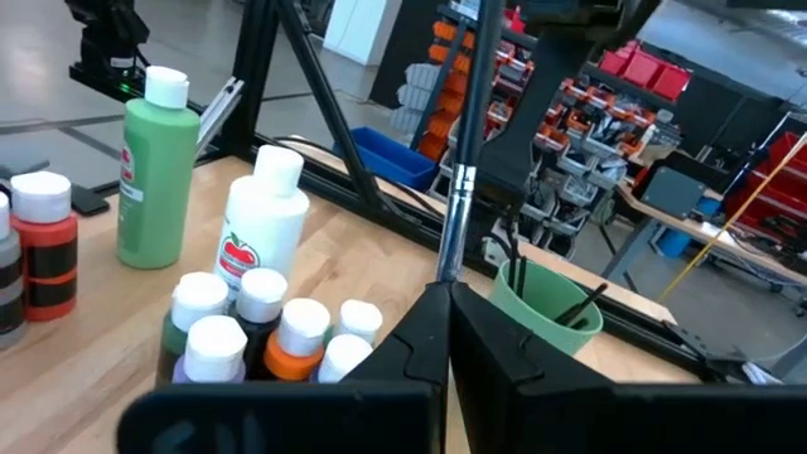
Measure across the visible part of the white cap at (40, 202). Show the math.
True size ≈ 3.1 cm
Edges: (40, 172), (40, 222)
Size in the image = 222 - 172 = 50 px
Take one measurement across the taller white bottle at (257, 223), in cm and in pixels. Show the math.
True size ≈ 4.6 cm
Edges: (225, 217), (300, 233)
Size in the image = sqrt((300 - 225)^2 + (233 - 217)^2) = 77 px
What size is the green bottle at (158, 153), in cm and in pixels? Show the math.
True size ≈ 16.4 cm
Edges: (148, 267), (167, 68)
Size in the image = sqrt((167 - 148)^2 + (267 - 68)^2) = 200 px
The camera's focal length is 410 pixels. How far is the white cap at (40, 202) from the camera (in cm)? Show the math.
Depth = focal length * true size / size in the image = 410 * 3.1 / 50 = 25.4 cm
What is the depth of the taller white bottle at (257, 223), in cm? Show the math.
Depth = focal length * true size / size in the image = 410 * 4.6 / 77 = 24.5 cm
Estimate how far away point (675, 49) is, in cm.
390.3
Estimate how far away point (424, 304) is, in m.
0.09
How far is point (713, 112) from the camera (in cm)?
378.7
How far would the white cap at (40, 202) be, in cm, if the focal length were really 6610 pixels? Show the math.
Depth = focal length * true size / size in the image = 6610 * 3.1 / 50 = 409.8 cm
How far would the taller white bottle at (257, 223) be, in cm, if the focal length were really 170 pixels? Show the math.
Depth = focal length * true size / size in the image = 170 * 4.6 / 77 = 10.2 cm
